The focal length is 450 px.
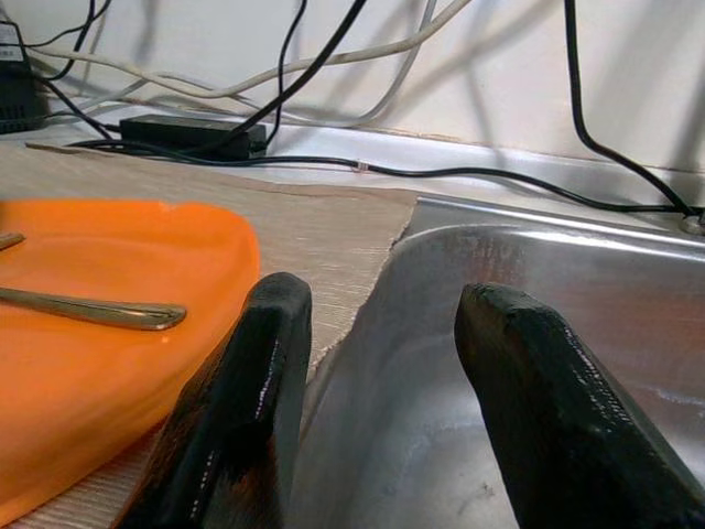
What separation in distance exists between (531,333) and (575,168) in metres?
0.383

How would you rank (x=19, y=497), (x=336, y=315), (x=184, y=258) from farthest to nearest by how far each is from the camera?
(x=184, y=258) → (x=336, y=315) → (x=19, y=497)

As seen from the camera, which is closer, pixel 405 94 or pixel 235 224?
pixel 235 224

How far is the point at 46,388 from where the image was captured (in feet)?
0.405

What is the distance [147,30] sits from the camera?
1.521 feet

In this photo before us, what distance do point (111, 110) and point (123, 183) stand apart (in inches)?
8.33

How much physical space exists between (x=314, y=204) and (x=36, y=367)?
0.668 ft

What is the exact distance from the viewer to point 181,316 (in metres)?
0.157

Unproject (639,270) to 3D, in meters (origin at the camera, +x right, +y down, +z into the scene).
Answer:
(0.214, 0.008, 0.326)

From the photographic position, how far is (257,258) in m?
0.201

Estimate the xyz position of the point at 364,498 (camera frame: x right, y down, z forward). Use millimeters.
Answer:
(7, 155, 285)

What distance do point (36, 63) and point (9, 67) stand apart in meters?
0.041

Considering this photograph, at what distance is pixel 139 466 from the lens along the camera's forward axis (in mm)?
103

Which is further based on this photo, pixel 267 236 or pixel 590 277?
pixel 590 277

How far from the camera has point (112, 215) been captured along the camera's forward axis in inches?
9.51

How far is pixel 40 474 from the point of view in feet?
0.321

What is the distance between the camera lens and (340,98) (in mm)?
439

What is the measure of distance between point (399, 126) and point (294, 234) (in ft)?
0.766

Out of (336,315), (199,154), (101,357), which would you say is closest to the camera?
(101,357)

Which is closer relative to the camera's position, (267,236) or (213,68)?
(267,236)

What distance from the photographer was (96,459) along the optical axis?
10.2cm

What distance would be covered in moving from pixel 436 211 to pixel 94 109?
40.6 centimetres

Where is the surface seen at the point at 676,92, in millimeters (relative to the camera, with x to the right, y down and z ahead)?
(270, -140, 364)
